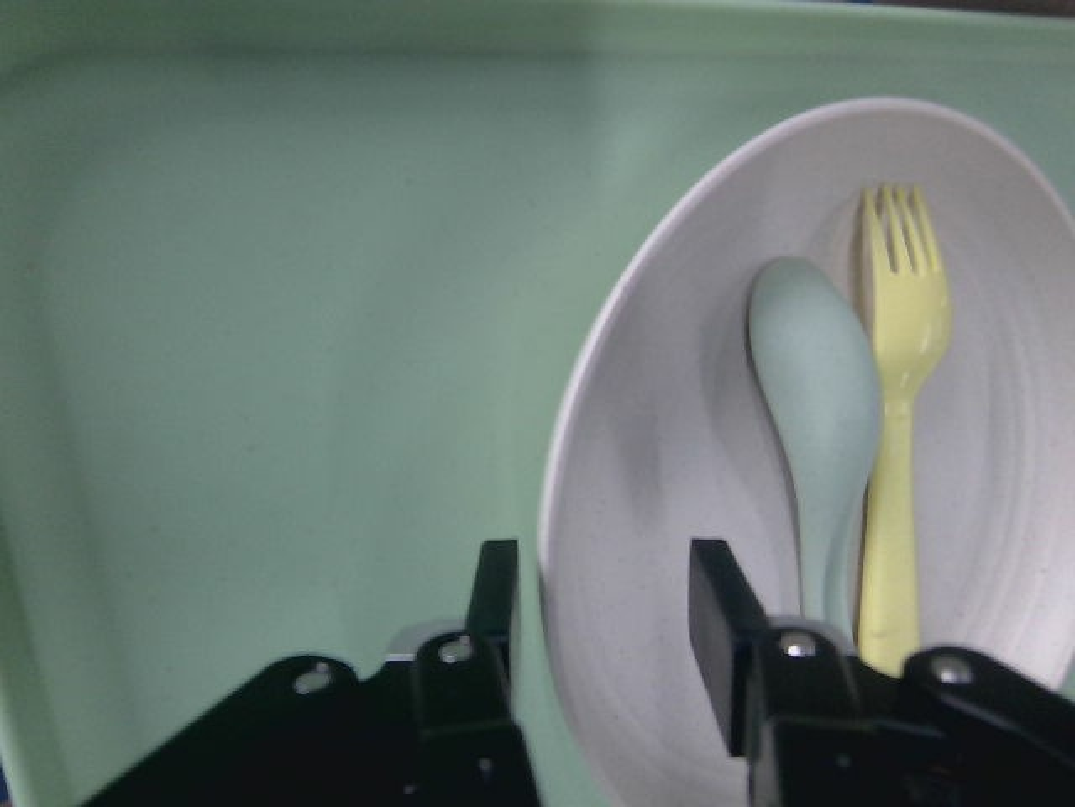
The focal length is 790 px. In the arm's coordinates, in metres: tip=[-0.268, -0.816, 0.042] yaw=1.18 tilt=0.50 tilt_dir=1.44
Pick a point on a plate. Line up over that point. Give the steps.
Plate: at (665, 458)
Spot straight below the gripper: (607, 591)
Error right in the image ≈ 0.032 m
Error up in the image ≈ 0.022 m
Image right, in the arm's axes = (cos(yaw), sin(yaw)) = (cos(1.18), sin(1.18)) = (0.381, 0.925)
Image up, in the arm's axes = (-sin(yaw), cos(yaw)) = (-0.925, 0.381)
Move = error right × image right + error up × image up = 0.032 × (0.381, 0.925) + 0.022 × (-0.925, 0.381) = (-0.008, 0.038) m
New position = tip + move = (-0.268, -0.816) + (-0.008, 0.038) = (-0.276, -0.778) m
Length of the move = √((-0.008)² + 0.038²) = 0.039 m
Lined up before the move (within 0.02 m)? 0.039 ≥ 0.02, so no
